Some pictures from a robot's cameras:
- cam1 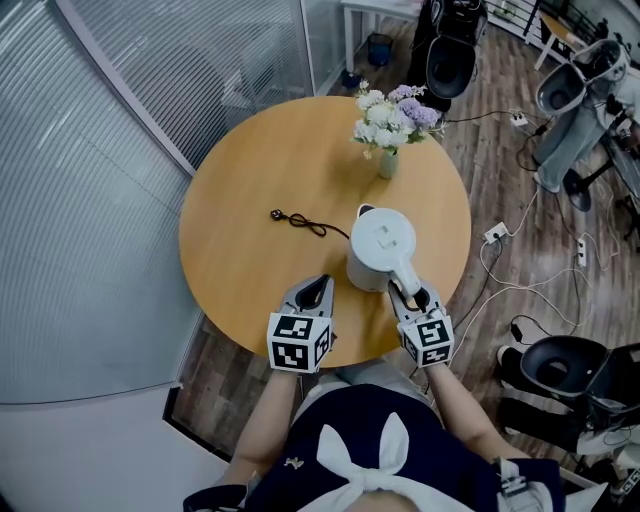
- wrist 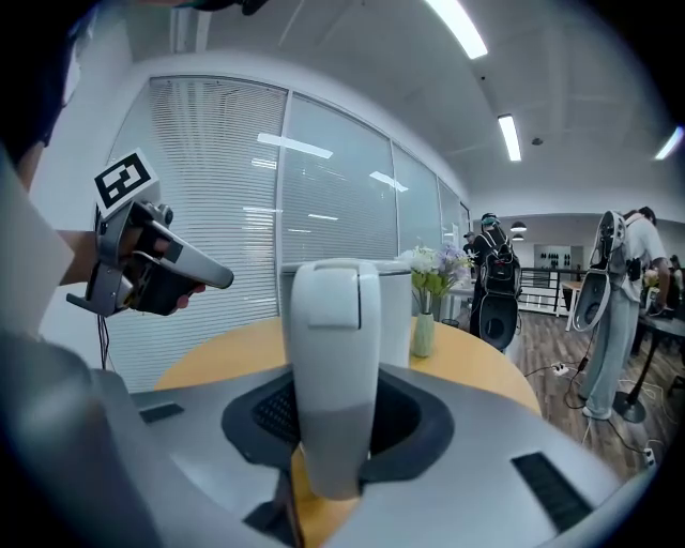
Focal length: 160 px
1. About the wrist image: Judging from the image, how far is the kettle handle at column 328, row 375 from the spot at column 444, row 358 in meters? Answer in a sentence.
It's about 0.452 metres.
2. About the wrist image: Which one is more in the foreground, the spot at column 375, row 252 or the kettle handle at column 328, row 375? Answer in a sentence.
The kettle handle at column 328, row 375 is nearer the lens.
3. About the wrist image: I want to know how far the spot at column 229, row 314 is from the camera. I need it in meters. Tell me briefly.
Depth: 0.730 metres.
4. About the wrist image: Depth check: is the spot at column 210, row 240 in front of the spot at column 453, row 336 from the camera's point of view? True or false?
False.
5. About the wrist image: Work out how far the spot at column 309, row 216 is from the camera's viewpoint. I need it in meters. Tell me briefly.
Depth: 0.946 metres.
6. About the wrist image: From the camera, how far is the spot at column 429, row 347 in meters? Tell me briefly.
Looks like 0.390 metres.
